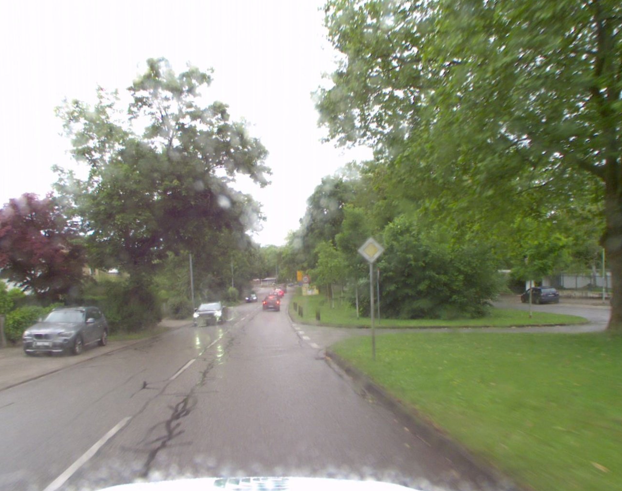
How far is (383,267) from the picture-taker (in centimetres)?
3051

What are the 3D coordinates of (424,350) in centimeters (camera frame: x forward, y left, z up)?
(1102, -252, -243)

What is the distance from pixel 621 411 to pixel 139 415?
18.6 feet

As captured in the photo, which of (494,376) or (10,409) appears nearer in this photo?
(10,409)

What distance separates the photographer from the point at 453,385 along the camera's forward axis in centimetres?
708

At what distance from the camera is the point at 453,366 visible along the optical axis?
28.8ft

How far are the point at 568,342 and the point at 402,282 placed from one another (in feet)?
58.3

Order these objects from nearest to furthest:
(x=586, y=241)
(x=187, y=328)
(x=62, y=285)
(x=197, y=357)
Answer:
(x=197, y=357) → (x=586, y=241) → (x=62, y=285) → (x=187, y=328)

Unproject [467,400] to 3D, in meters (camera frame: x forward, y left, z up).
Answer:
(6.10, -1.95, -1.97)

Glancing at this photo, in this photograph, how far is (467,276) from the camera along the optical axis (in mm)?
30101

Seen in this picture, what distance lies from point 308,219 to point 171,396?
61.6 m

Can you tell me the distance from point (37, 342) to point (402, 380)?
462 inches

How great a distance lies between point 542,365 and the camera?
8.60 meters

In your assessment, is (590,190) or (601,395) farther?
(590,190)

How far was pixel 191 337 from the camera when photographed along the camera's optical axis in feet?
60.9

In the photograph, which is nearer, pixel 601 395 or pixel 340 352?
pixel 601 395

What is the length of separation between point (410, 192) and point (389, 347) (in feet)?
25.3

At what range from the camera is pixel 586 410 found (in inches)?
216

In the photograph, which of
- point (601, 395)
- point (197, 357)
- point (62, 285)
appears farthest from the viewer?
point (62, 285)

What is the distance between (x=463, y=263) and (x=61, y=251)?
23298mm

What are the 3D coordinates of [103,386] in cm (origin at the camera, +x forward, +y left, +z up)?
(820, 398, -264)

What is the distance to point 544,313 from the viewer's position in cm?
3144

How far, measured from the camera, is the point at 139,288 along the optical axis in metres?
21.1
